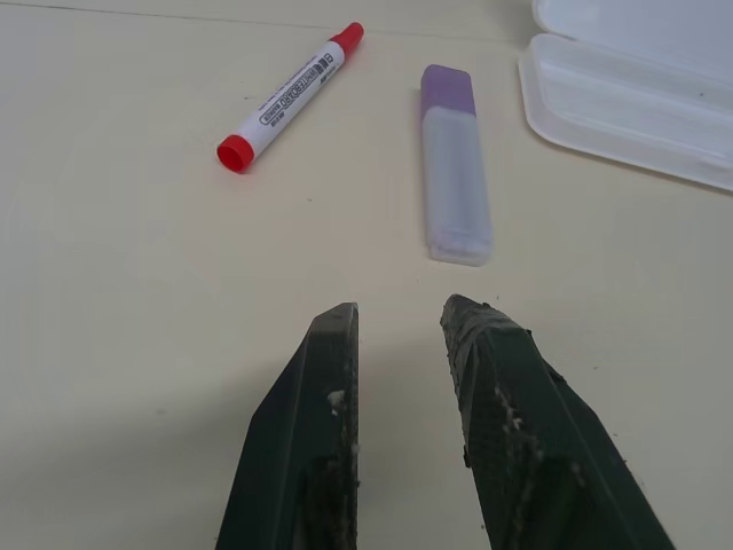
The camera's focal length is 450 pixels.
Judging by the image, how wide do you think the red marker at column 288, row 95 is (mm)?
That'd be about 14 millimeters.
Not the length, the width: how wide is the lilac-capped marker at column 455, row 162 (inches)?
Around 1.1 inches across.
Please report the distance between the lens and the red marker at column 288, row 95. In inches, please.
It's 8.1 inches away.
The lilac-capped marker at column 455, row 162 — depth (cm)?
Roughly 20.3 centimeters.
